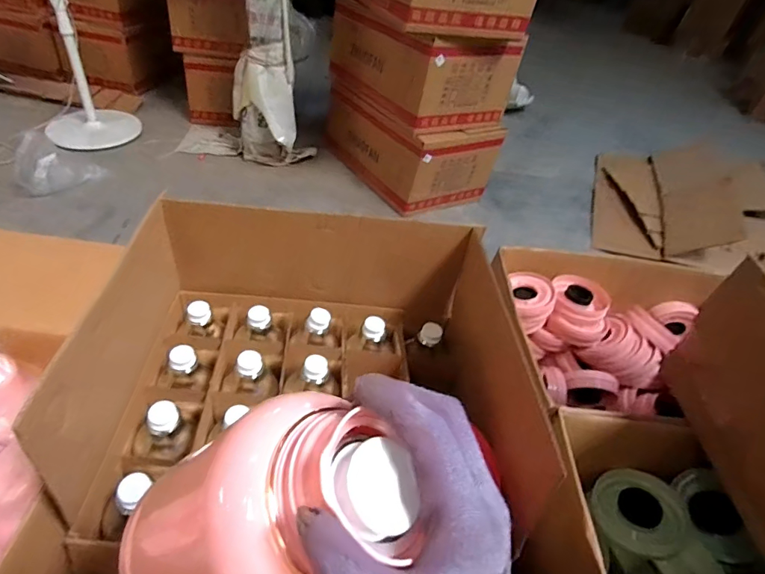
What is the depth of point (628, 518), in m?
0.71
